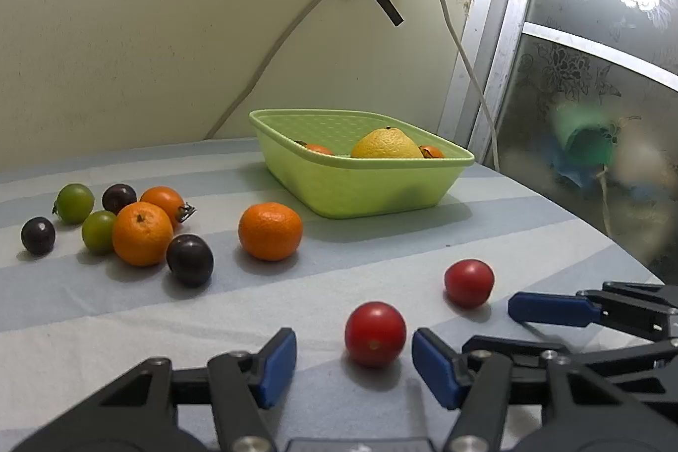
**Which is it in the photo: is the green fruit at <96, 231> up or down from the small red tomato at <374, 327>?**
Up

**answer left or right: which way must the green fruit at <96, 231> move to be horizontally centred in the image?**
Right

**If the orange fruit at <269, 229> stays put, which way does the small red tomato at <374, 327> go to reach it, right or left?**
Left

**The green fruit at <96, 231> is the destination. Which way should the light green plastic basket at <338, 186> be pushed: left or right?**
Left

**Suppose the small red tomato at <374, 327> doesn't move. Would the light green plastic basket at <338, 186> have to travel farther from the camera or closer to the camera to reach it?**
Closer

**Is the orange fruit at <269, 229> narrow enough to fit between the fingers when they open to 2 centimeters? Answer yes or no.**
No

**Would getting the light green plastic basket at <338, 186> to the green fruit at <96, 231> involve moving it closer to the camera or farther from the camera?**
Closer

